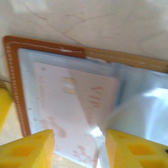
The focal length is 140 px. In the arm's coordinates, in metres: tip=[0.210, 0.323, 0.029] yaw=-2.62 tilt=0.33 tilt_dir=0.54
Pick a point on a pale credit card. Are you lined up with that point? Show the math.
Pale credit card: at (69, 105)
Going straight down, the gripper lands at: (84, 126)
Gap right in the image ≈ -0.011 m
Gap up in the image ≈ 0.018 m
Image right, in the arm's axes = (cos(yaw), sin(yaw)) = (cos(-2.62), sin(-2.62)) = (-0.867, -0.498)
Image up, in the arm's axes = (-sin(yaw), cos(yaw)) = (0.498, -0.867)
Move = gap right × image right + gap up × image up = -0.011 × (-0.867, -0.498) + 0.018 × (0.498, -0.867) = (0.019, -0.010) m
Target = tip + move = (0.210, 0.323) + (0.019, -0.010) = (0.229, 0.313) m
Length of the move = √(0.019² + (-0.010)²) = 0.021 m
Lined up (within 0.02 m)? 0.021 ≥ 0.02, so no
